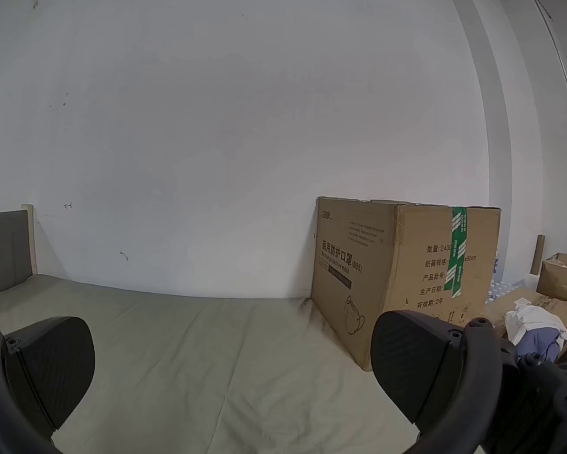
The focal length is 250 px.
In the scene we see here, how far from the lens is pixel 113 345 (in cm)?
60.6

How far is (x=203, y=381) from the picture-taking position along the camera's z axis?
566mm

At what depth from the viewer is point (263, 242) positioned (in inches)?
46.18

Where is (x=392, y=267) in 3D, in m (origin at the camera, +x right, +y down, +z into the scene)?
(0.289, 0.112, 0.630)

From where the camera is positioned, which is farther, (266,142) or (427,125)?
(427,125)

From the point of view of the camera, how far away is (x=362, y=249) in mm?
786

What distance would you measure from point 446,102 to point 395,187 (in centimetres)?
73.8

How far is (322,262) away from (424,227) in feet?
1.84

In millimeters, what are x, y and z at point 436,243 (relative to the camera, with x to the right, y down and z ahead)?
(441, 59, 648)

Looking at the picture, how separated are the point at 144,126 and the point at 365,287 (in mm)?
1126

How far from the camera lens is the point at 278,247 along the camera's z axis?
119.3 centimetres

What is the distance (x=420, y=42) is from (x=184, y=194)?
1753mm

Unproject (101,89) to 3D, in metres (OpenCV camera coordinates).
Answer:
(-0.891, -0.673, 0.876)

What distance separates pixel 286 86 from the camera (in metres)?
1.09

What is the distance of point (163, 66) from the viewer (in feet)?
3.08

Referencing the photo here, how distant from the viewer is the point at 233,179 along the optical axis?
1.10 meters

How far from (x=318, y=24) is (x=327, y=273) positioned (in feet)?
4.20

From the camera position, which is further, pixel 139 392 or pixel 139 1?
pixel 139 1

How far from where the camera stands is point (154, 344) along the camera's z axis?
2.231ft

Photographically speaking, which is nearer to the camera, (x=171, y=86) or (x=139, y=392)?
(x=139, y=392)

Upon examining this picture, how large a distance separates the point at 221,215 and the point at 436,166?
1277mm
